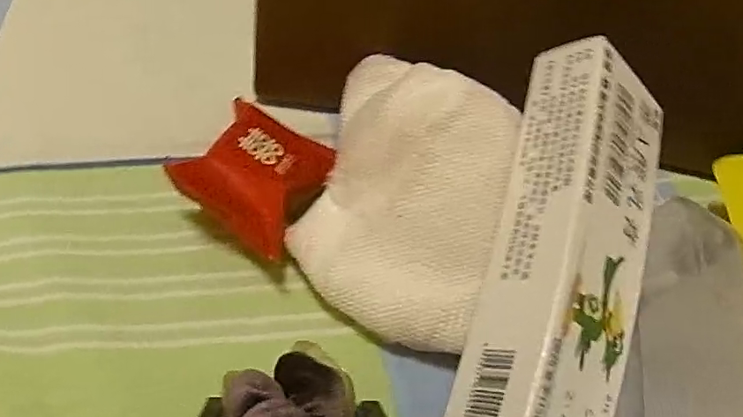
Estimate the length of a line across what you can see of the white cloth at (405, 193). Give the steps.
Actual size ~ 7.9 cm
Endpoints: (362, 329), (444, 70)
Apparent size = sqrt((444 - 362)**2 + (329 - 70)**2) = 272 px
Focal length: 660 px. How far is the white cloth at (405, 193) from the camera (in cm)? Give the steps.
Distance = focal length * actual size / apparent size = 660 * 7.9 / 272 = 19.2 cm
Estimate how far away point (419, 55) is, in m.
0.22
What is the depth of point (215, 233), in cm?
21.5
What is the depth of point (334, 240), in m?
0.19
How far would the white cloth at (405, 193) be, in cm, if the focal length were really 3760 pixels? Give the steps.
Distance = focal length * actual size / apparent size = 3760 * 7.9 / 272 = 109.2 cm
